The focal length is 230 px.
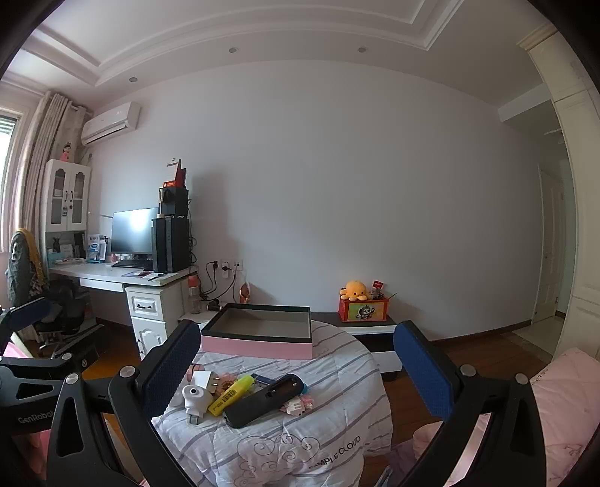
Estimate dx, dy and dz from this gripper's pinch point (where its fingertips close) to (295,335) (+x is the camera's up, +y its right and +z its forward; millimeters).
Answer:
(-184, -1, 491)

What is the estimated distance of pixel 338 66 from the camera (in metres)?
1.46

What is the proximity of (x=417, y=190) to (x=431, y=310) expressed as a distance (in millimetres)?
980

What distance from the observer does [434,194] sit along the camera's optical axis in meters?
1.55

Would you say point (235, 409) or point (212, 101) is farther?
point (212, 101)

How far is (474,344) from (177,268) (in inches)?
102.41

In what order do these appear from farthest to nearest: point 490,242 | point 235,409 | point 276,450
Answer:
point 490,242 → point 235,409 → point 276,450

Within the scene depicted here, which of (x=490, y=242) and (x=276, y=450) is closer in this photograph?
(x=276, y=450)

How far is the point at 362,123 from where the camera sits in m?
1.51

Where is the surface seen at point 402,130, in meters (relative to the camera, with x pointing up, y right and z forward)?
(1.010, 0.857, 1.511)

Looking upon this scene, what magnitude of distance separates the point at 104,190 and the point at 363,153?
235.0 cm

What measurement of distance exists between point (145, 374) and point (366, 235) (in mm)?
1642

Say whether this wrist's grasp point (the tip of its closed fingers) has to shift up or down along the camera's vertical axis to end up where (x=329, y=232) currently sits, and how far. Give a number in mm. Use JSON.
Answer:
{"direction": "up", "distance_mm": 206}

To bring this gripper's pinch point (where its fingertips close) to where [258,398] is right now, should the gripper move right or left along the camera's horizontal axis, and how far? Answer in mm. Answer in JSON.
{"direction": "left", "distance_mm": 60}

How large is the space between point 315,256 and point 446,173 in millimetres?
1314

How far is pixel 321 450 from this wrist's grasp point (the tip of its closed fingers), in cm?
27.6

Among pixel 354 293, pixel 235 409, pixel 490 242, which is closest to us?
pixel 235 409

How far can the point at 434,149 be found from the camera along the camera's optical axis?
151.7 centimetres

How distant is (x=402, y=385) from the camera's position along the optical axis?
1255 millimetres

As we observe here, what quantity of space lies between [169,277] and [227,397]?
3.641 feet

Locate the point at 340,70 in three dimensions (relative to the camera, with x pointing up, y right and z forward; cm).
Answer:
(158.7, 38.1, 146.9)

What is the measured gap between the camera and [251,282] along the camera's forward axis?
1637mm

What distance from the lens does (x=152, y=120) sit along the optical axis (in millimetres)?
1527

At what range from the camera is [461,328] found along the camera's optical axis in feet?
5.45

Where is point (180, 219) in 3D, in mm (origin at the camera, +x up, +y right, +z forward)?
(248, -768, 1398)

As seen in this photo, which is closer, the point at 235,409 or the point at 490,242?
the point at 235,409

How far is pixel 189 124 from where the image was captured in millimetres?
1532
